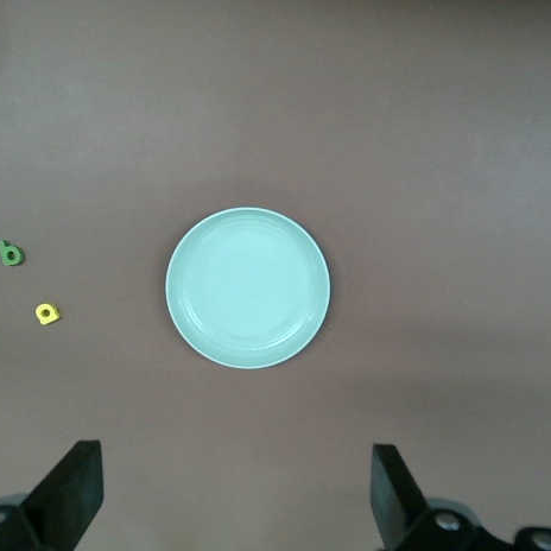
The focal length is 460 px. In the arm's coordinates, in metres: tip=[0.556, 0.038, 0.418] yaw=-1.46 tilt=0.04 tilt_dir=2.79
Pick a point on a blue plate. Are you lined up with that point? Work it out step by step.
Blue plate: at (248, 273)
Spot straight below the gripper: (265, 283)
Error right in the picture ≈ -0.021 m
Error up in the picture ≈ 0.012 m
Picture right, in the arm's axes = (cos(yaw), sin(yaw)) = (cos(-1.46), sin(-1.46)) = (0.111, -0.994)
Picture up, in the arm's axes = (-sin(yaw), cos(yaw)) = (0.994, 0.111)
Move = error right × picture right + error up × picture up = -0.021 × (0.111, -0.994) + 0.012 × (0.994, 0.111) = (0.010, 0.022) m
Target = tip + move = (0.556, 0.038) + (0.010, 0.022) = (0.566, 0.060) m
Length of the move = √(0.010² + 0.022²) = 0.024 m
Lined up (within 0.02 m)? 0.024 ≥ 0.02, so no
